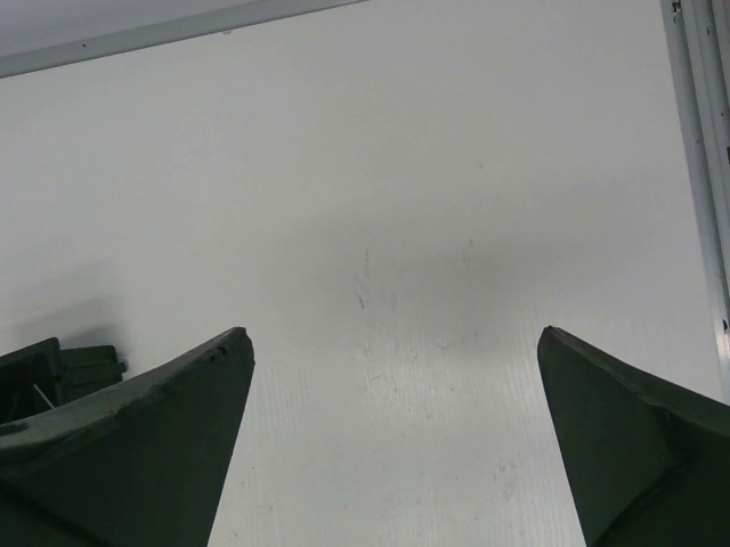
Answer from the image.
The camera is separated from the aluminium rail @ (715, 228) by 40.1 centimeters.
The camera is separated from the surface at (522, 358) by 41.1 centimeters.
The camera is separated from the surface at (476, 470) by 41.4 centimeters.
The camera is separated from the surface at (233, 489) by 46.3 centimeters.
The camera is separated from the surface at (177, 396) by 10.2 centimeters.
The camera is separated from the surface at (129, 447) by 8.5 centimeters.
